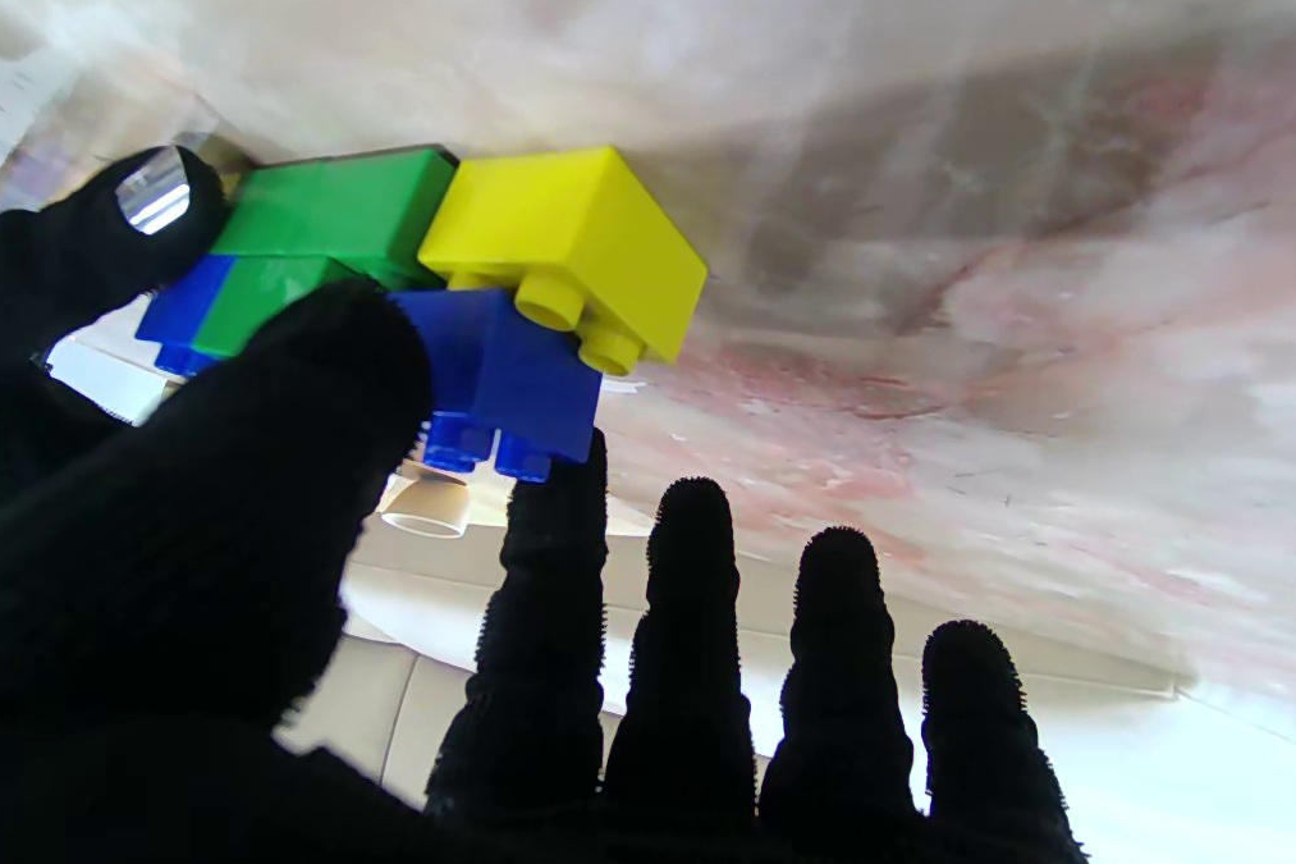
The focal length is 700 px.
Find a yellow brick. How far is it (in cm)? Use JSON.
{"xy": [568, 245], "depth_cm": 9.7}
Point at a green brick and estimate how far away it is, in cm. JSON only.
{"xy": [331, 206], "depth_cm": 12.4}
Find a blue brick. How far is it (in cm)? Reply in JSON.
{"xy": [498, 366], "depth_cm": 10.1}
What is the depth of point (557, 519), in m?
0.15
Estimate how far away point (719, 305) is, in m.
0.14
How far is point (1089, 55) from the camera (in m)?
0.07
